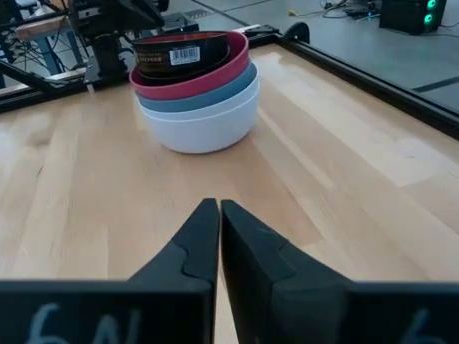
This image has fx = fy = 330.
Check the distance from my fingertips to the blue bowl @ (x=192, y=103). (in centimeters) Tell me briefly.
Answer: About 25.8cm straight-line.
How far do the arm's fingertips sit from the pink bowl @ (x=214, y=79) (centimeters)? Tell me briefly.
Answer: That's about 25.8cm.
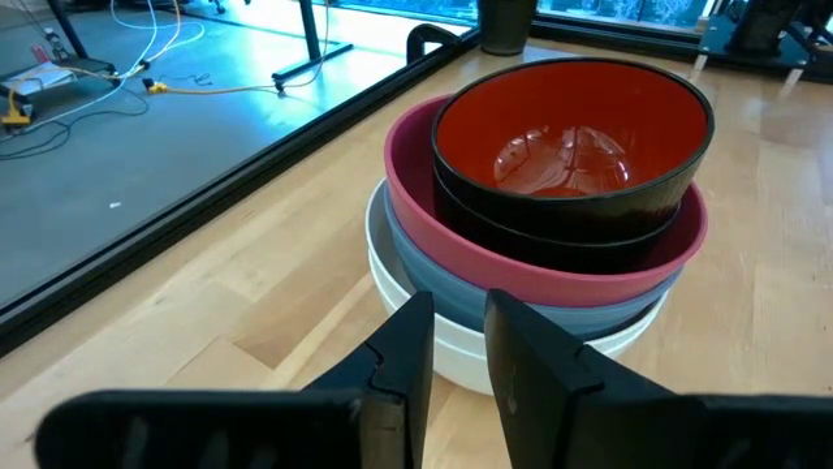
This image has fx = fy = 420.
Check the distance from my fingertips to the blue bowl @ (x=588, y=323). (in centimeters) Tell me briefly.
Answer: About 8.0cm straight-line.
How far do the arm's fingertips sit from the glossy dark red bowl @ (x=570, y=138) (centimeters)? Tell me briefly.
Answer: That's about 16.5cm.
